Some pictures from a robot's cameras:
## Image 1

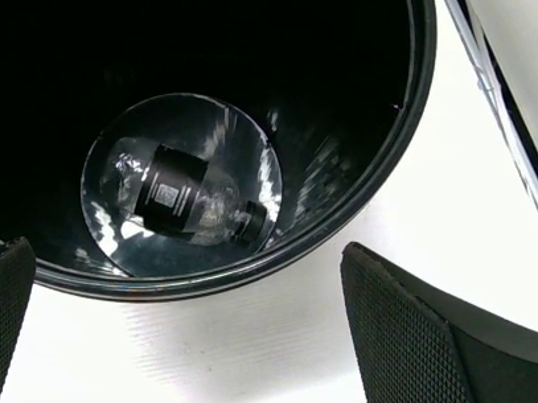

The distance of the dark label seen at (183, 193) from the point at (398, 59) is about 8 inches.
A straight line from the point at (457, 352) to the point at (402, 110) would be 6 inches long.
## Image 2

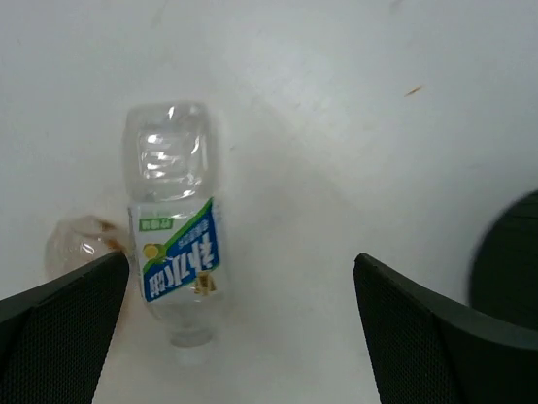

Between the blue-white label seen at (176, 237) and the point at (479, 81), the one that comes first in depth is the blue-white label seen at (176, 237).
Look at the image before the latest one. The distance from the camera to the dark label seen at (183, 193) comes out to 15 inches.
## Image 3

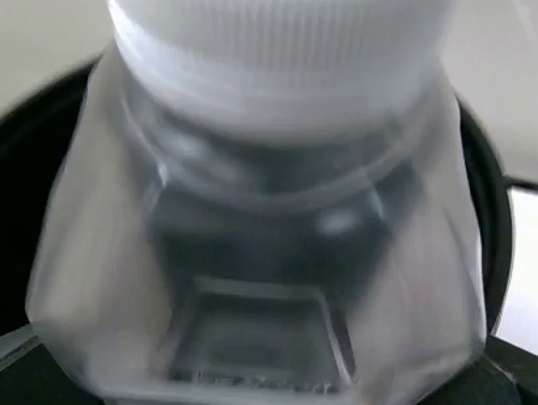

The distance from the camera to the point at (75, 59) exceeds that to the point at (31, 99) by 8 inches.
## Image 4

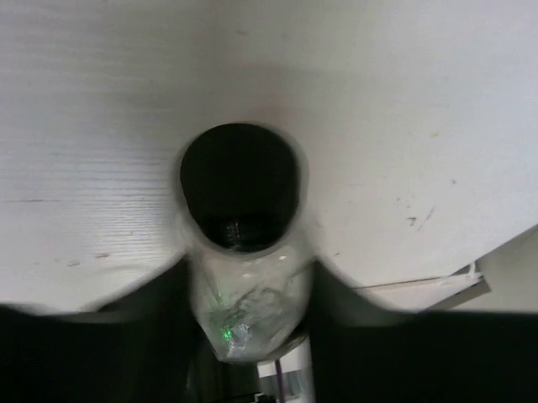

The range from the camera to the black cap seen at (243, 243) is 5 inches.
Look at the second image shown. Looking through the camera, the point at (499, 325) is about 3 inches away.
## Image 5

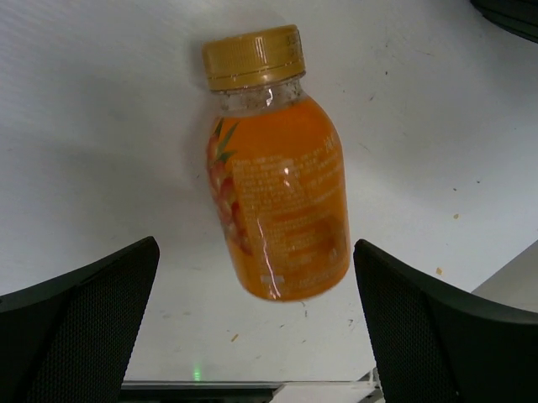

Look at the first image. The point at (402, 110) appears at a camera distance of 8 inches.
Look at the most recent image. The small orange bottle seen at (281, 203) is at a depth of 5 inches.
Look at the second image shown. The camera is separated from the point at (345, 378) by 13 inches.
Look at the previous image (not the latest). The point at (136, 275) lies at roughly 8 inches from the camera.
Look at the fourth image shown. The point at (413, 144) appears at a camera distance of 6 inches.
